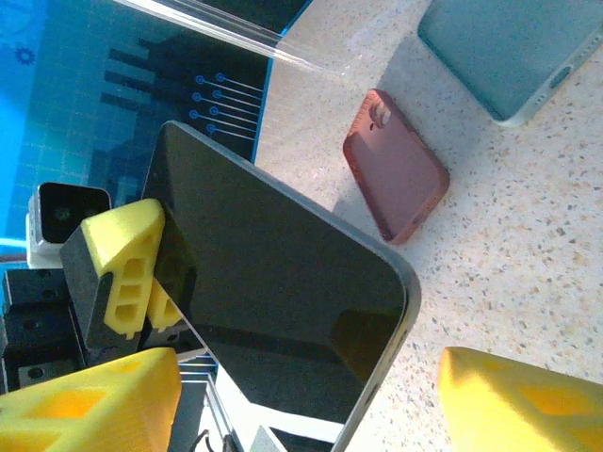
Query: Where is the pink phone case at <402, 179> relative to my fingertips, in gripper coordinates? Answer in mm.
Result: right by 80 millimeters, down by 25 millimeters and forward by 225 millimeters
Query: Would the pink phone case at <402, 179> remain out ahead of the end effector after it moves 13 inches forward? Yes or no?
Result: no
